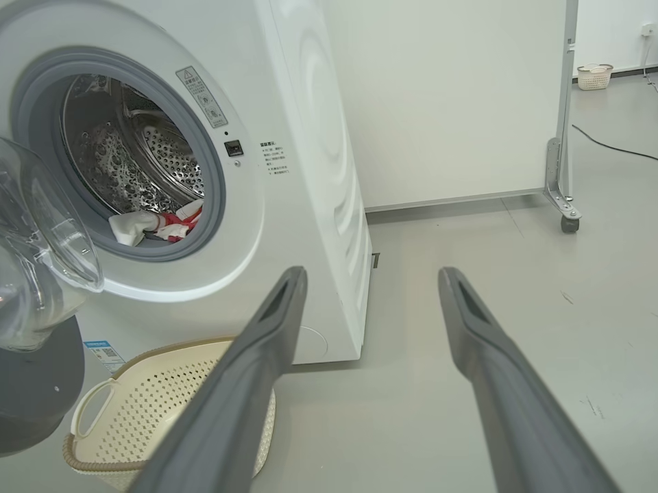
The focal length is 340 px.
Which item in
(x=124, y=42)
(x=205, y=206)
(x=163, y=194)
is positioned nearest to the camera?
(x=124, y=42)

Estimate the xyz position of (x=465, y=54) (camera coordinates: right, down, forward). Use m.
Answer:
(0.333, -0.474, 0.797)

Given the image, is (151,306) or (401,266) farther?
(401,266)

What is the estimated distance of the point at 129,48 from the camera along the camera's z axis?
403 millimetres

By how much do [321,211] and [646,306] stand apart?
0.667 metres

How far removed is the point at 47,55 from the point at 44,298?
0.298 meters

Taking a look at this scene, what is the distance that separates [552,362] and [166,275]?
688 millimetres

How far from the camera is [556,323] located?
63.1cm

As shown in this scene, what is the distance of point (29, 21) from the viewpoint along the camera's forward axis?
40.0cm

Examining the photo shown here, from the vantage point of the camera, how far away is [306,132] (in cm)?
46.0

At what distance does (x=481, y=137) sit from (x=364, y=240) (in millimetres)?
440

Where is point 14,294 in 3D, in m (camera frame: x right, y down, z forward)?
(-0.303, 0.047, 0.341)

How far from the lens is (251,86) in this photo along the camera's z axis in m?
0.394

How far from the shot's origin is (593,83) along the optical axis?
6.572 feet

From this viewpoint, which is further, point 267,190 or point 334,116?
point 334,116

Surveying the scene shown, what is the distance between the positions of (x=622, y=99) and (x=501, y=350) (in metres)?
2.405

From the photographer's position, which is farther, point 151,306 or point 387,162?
point 387,162

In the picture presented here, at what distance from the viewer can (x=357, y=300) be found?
2.250 feet

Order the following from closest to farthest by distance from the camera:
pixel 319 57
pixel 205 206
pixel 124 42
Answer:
pixel 124 42, pixel 205 206, pixel 319 57

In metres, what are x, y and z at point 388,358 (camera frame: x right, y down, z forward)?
(0.117, 0.217, 0.654)

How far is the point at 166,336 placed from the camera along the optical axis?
0.663m

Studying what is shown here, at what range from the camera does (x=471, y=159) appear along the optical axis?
0.949 metres

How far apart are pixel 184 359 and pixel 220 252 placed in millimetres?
228
